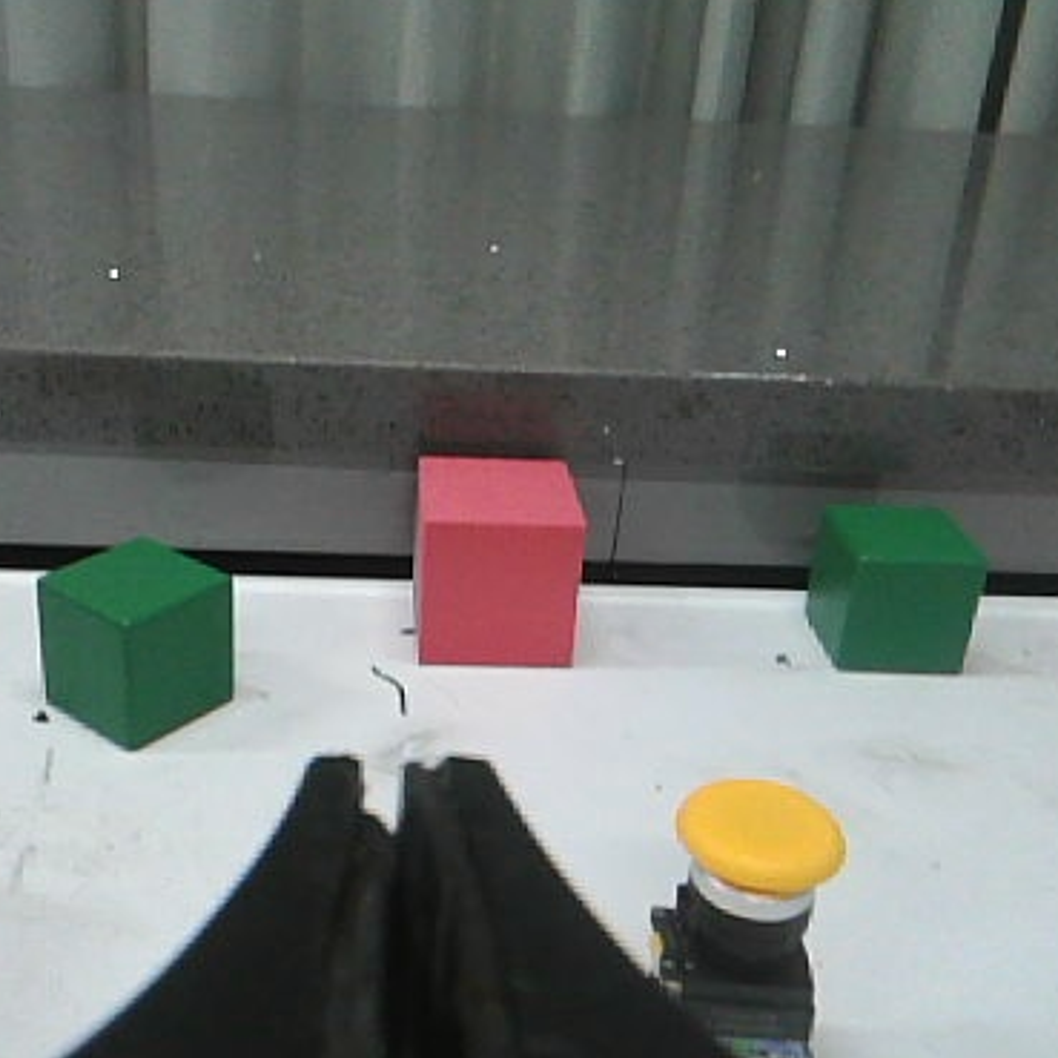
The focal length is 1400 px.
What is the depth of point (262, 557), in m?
0.601
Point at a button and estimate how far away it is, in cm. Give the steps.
Location: (752, 832)
Endpoints: (680, 838), (844, 838)
Apparent span = 844 − 680 = 164 px
Physical span ≈ 3.7 cm
Distance = focal length × physical span / apparent span = 1400 × 3.7 / 164 = 31.6 cm
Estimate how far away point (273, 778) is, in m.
0.463
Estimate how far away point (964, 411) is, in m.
0.566
